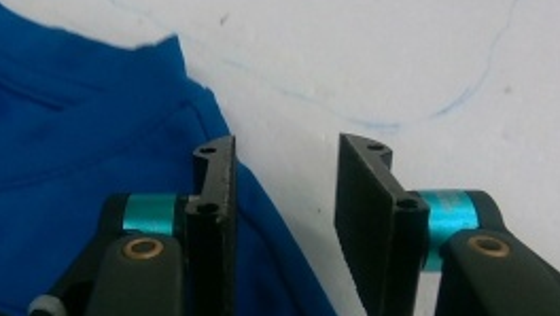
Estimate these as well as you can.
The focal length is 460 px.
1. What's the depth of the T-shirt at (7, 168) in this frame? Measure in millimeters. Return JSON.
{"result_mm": 105}
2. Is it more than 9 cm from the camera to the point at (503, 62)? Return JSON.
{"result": true}
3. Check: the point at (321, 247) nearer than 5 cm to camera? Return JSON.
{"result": false}
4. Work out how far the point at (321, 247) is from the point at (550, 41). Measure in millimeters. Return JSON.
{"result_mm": 101}
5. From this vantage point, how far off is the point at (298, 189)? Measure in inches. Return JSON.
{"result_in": 4.7}
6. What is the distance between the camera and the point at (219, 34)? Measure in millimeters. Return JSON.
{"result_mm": 142}
